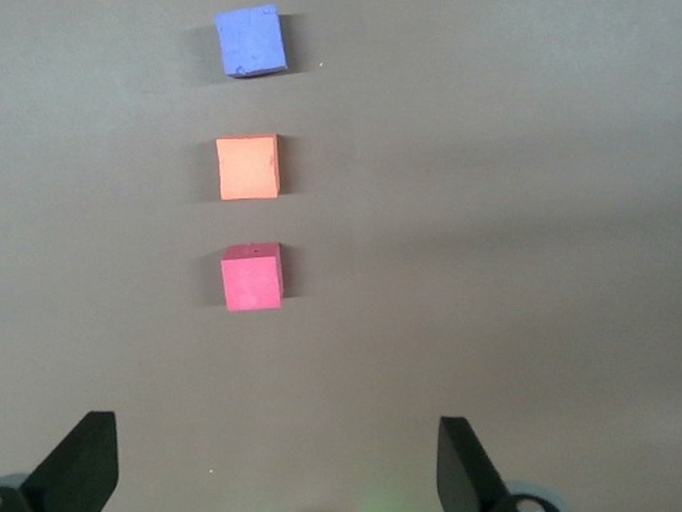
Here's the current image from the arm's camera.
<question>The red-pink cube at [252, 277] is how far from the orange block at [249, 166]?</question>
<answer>Close to 4.8 inches.</answer>
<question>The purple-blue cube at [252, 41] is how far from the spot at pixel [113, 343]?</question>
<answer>Close to 15.8 inches.</answer>
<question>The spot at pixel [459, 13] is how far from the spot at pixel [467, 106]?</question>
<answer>Close to 3.9 inches.</answer>
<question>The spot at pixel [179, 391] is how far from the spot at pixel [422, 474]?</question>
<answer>Close to 13.3 inches.</answer>
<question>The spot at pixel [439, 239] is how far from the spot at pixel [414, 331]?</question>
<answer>Close to 4.7 inches.</answer>
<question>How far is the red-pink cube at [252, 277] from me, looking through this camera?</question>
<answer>It's about 23.3 inches away.</answer>
